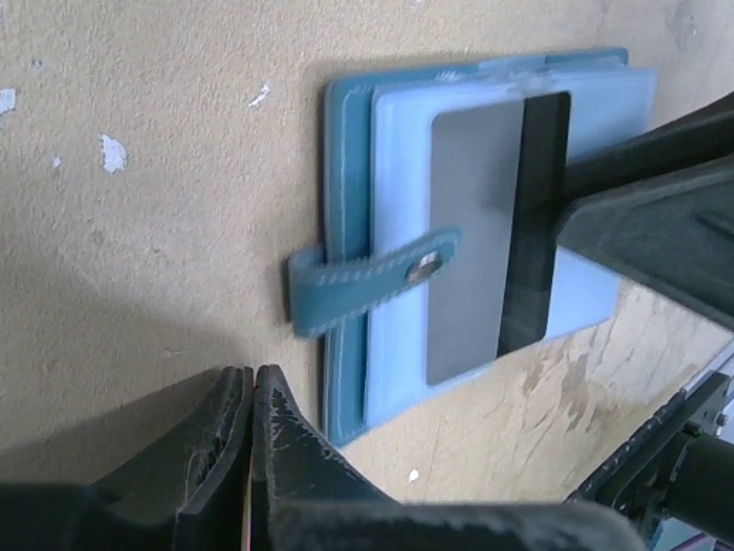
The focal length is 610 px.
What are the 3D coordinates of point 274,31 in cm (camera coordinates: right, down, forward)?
(-2.0, -5.3, 13.1)

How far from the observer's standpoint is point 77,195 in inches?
4.25

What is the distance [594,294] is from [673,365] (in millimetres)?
236

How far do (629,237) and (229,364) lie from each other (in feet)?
0.379

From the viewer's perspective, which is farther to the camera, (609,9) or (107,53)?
(609,9)

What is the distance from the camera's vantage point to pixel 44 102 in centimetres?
9.9

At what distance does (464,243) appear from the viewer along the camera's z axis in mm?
184

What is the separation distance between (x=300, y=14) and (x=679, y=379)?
42.2cm

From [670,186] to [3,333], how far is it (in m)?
0.166

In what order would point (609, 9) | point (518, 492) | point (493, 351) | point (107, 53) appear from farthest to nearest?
point (518, 492), point (609, 9), point (493, 351), point (107, 53)

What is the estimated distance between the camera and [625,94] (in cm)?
21.6

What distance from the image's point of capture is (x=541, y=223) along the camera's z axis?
8.08 inches

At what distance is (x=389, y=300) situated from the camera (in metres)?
0.168

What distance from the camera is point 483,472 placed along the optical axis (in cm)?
27.1

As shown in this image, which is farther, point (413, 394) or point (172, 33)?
point (413, 394)

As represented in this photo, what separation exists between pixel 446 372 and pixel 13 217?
13.7 centimetres

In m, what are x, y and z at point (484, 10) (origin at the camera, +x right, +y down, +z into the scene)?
(0.034, -0.077, 0.183)

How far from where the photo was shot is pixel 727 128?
20.0 centimetres

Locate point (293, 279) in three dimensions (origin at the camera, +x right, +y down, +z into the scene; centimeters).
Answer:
(-1.8, 0.1, 14.8)

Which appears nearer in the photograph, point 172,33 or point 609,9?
point 172,33

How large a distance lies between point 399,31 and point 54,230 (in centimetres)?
10.0

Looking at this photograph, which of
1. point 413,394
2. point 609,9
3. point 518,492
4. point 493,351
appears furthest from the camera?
point 518,492

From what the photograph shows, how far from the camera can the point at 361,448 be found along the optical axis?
0.653 feet
